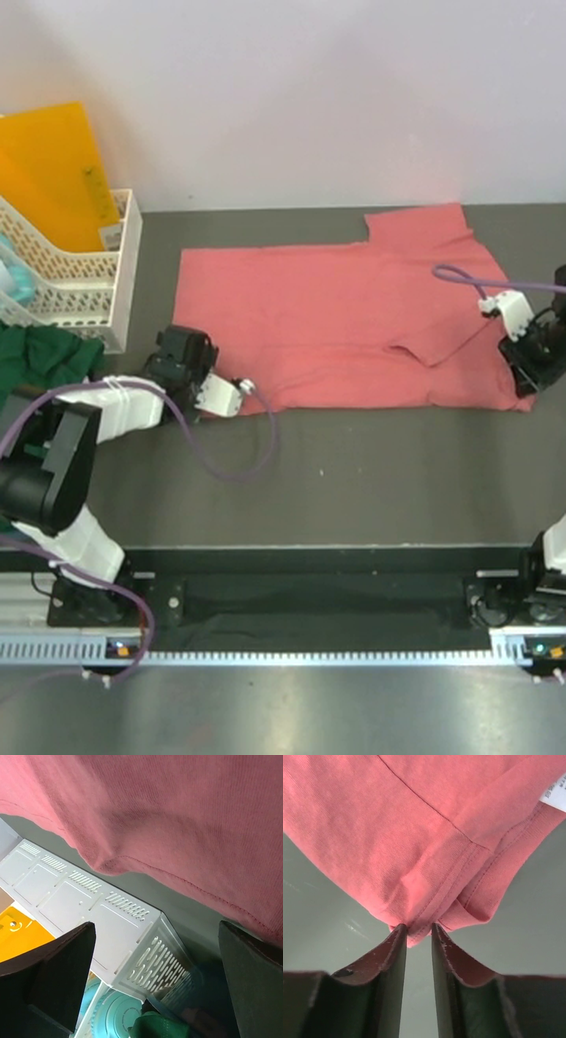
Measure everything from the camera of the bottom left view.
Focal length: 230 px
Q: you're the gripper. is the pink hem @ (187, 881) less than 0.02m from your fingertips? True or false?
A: False
